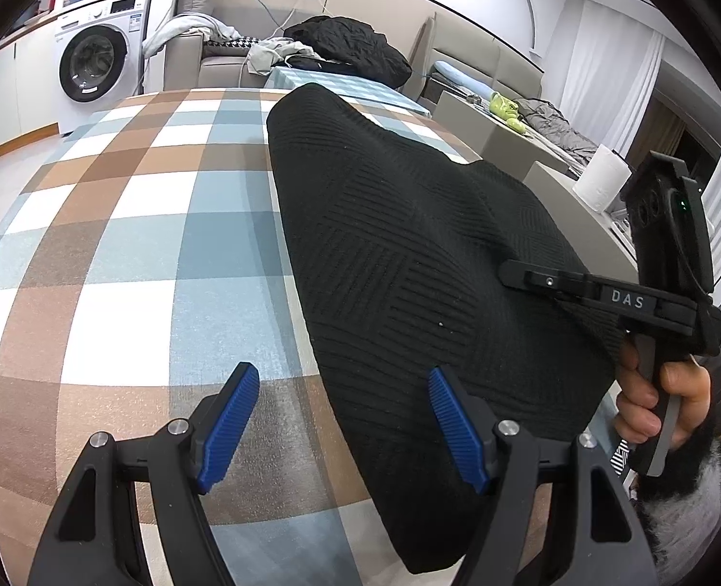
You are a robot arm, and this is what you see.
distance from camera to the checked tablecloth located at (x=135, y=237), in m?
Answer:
The distance from the camera to the checked tablecloth located at (x=135, y=237) is 0.18 m.
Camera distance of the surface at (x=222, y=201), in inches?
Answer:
The surface at (x=222, y=201) appears at a camera distance of 9 in.
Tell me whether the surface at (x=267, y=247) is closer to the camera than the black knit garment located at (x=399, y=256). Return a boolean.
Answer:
False
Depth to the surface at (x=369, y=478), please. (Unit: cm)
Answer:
The surface at (x=369, y=478) sits 12 cm from the camera.
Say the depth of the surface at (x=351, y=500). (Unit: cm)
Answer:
The z-distance from the camera to the surface at (x=351, y=500) is 12 cm.
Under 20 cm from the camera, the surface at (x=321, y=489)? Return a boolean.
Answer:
True
